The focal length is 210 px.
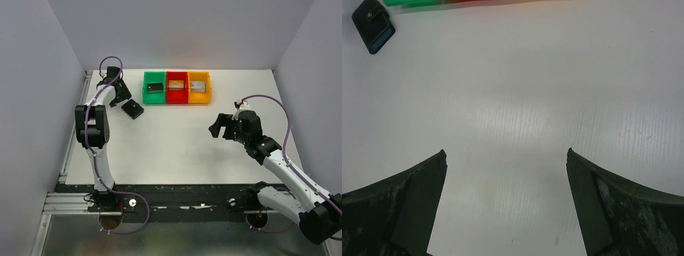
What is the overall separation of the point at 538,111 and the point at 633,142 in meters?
0.129

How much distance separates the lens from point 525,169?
0.987 ft

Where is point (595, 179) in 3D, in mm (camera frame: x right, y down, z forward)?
(37, 23, 96)

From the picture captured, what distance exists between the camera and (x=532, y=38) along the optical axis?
1.045 ft

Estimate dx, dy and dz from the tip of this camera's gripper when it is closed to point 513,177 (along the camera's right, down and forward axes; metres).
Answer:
(0.004, 0.050, 0.157)

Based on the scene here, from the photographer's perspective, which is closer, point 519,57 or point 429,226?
point 429,226

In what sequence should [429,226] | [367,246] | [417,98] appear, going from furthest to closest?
[417,98], [429,226], [367,246]

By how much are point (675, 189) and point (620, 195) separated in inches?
8.82

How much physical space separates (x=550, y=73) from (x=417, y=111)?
0.249 metres

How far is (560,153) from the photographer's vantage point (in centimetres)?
28.6

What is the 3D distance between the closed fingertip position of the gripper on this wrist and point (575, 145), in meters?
0.158

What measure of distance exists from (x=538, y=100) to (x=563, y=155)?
88 mm

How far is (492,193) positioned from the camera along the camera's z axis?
314 mm

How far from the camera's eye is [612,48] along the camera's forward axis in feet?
0.910

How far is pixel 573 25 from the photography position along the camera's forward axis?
0.299 meters

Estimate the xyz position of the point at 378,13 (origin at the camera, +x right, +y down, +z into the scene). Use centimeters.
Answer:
(-27.3, -23.2, 41.7)

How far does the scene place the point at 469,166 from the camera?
33.3 centimetres

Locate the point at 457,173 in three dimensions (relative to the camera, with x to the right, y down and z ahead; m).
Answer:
(-0.092, 0.072, 0.339)

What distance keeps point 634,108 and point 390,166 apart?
0.416 meters

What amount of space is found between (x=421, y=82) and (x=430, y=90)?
0.030 m

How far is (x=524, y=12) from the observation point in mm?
328

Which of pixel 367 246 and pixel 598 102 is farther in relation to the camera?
pixel 598 102

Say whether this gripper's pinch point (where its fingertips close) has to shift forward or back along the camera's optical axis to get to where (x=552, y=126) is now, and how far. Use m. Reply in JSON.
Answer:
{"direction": "forward", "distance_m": 0.145}

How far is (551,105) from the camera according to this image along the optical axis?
297 millimetres

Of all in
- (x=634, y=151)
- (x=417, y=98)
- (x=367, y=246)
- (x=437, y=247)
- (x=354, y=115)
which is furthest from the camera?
(x=354, y=115)

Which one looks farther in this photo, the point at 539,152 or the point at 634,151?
the point at 539,152

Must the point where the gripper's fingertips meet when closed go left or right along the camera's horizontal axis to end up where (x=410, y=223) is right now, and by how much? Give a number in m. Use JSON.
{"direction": "left", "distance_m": 0.042}
